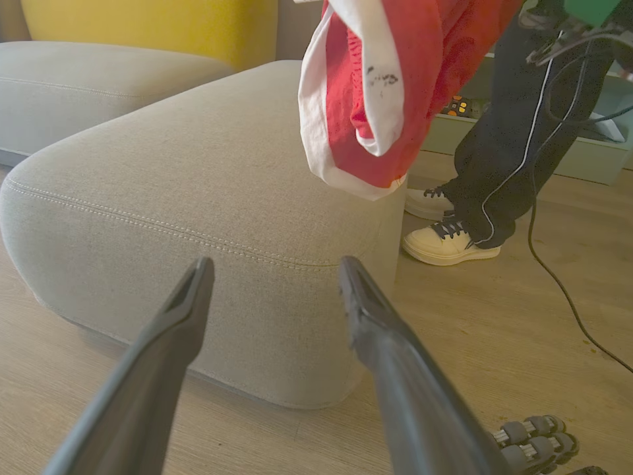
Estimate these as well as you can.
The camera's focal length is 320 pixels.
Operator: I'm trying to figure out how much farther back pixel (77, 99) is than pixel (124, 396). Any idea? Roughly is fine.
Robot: 677 mm
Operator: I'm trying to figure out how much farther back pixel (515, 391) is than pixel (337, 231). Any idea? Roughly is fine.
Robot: 290 mm
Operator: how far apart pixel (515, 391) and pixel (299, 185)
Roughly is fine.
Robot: 596 mm
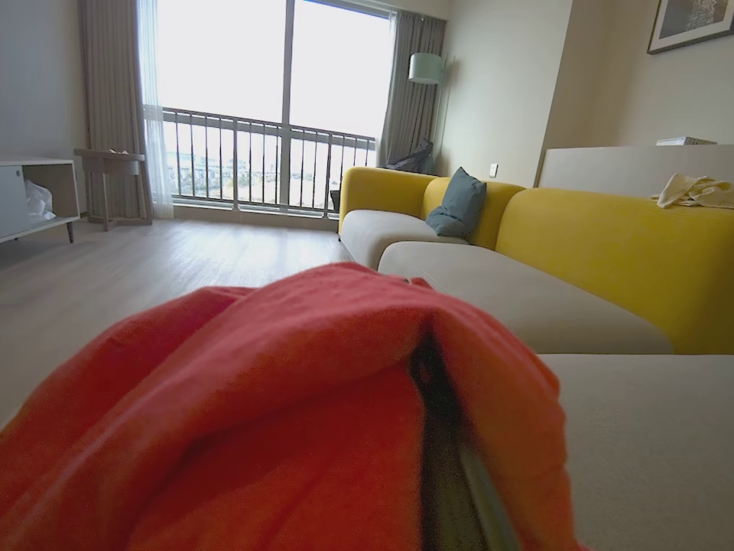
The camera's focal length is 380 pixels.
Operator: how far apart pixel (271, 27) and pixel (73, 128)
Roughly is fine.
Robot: 1713 mm
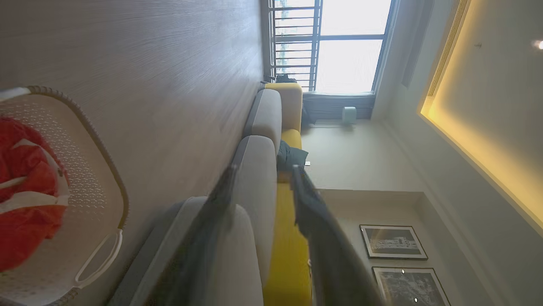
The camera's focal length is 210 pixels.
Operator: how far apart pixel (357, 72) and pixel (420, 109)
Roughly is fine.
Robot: 1214 mm
